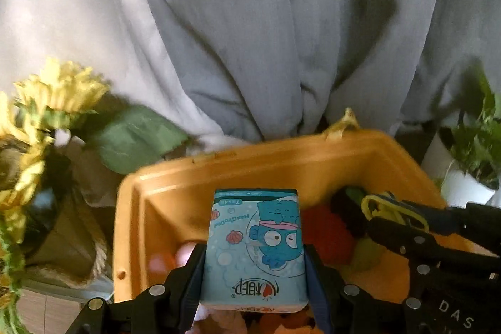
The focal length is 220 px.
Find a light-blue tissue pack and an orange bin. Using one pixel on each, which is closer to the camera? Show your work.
Light-blue tissue pack: at (254, 248), depth ≈ 10.8 cm
Orange bin: at (256, 161), depth ≈ 19.7 cm
Compare the depths: 10.8 < 19.7
Answer: light-blue tissue pack
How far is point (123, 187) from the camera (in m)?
0.164
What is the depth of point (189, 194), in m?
0.197
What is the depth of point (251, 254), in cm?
10.5
